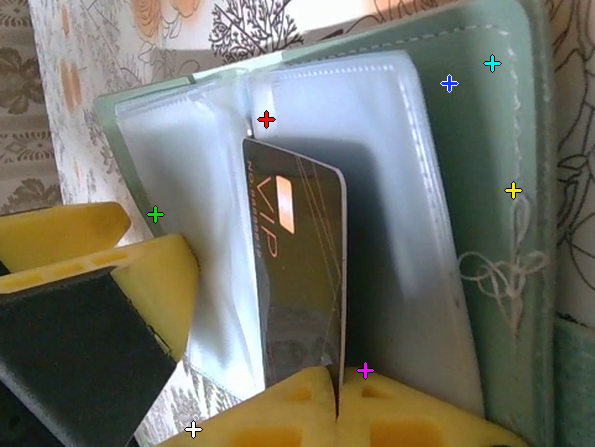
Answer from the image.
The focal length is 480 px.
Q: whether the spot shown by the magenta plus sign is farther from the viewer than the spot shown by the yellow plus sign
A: Yes
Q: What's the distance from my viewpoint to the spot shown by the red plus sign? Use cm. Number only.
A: 10.6
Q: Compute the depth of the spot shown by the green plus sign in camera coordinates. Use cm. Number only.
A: 17.9
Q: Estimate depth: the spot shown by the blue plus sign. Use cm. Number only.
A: 6.7
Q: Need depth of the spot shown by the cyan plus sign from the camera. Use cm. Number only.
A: 6.0
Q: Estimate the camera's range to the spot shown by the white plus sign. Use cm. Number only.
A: 7.1
